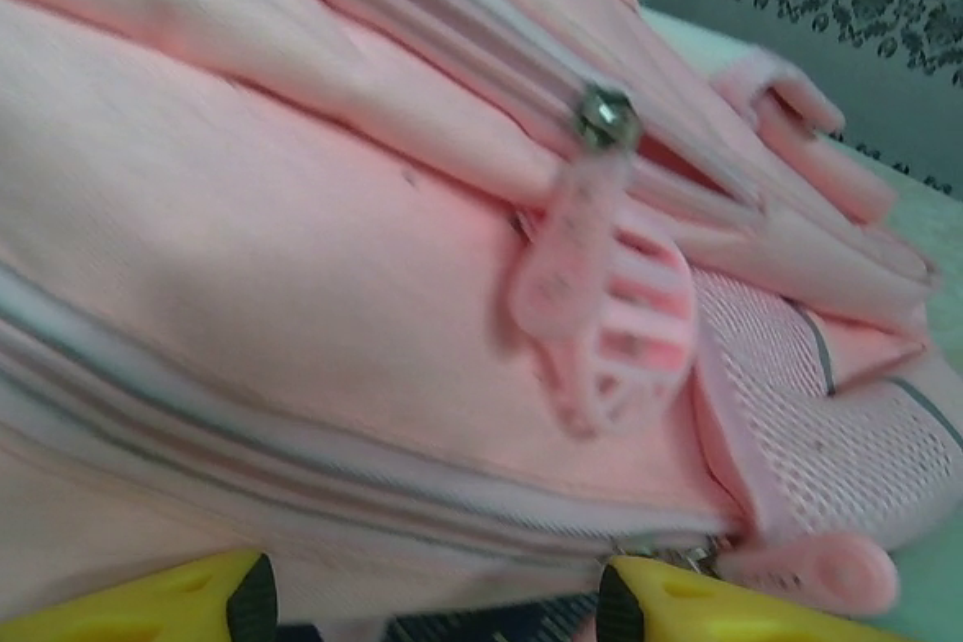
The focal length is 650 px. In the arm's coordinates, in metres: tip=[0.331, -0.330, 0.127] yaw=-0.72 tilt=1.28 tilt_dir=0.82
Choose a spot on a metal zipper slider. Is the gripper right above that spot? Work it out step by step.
Metal zipper slider: at (606, 117)
Where the gripper would land: (428, 621)
Error right in the picture ≈ 0.021 m
Error up in the picture ≈ 0.055 m
Picture right, in the arm's axes = (cos(yaw), sin(yaw)) = (cos(-0.72), sin(-0.72)) = (0.752, -0.659)
Picture up, in the arm's axes = (-sin(yaw), cos(yaw)) = (0.659, 0.752)
Move = error right × picture right + error up × picture up = 0.021 × (0.752, -0.659) + 0.055 × (0.659, 0.752) = (0.052, 0.028) m
Goal = tip + move = (0.331, -0.330) + (0.052, 0.028) = (0.383, -0.302) m
Distance to move = √(0.052² + 0.028²) = 0.059 m
Lined up (within 0.02 m)? 0.059 ≥ 0.02, so no
